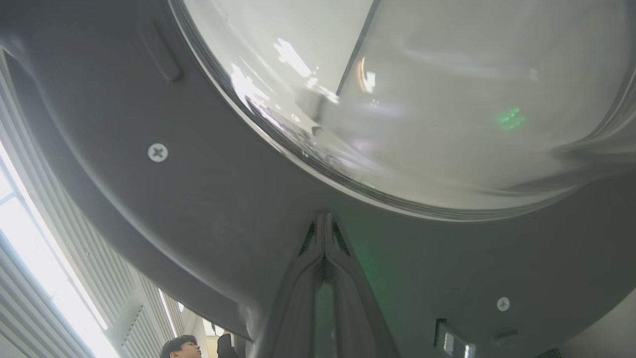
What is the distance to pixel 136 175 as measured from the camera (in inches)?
3.80

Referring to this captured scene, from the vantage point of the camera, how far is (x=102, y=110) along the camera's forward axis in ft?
0.30

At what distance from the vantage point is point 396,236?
0.12 meters

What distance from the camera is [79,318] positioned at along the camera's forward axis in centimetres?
127.9

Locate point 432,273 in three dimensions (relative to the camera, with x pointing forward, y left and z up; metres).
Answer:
(0.118, -0.056, -0.036)

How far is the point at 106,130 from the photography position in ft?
0.31

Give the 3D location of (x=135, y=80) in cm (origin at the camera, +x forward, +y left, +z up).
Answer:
(9.4, 7.0, 4.6)

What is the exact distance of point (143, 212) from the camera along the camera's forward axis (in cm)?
9.8

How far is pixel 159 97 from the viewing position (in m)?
0.10

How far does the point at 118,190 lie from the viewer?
97 millimetres

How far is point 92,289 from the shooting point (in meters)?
1.35
